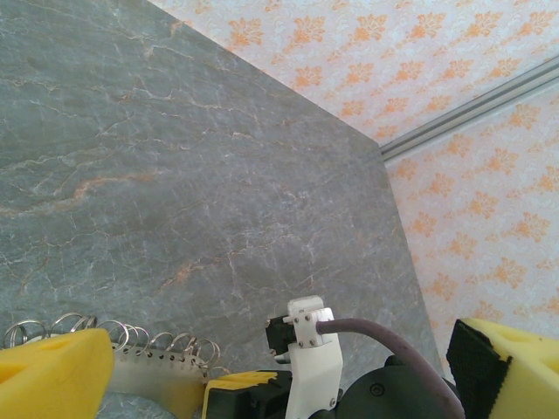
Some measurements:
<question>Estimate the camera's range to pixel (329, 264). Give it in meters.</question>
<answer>0.504 m</answer>
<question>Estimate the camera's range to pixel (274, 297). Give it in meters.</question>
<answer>0.399 m</answer>
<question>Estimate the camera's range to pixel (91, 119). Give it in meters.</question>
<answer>0.312 m</answer>
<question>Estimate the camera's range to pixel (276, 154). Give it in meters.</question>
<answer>0.506 m</answer>
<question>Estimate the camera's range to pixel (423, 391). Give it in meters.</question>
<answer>0.147 m</answer>
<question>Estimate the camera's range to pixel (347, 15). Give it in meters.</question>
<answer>0.495 m</answer>
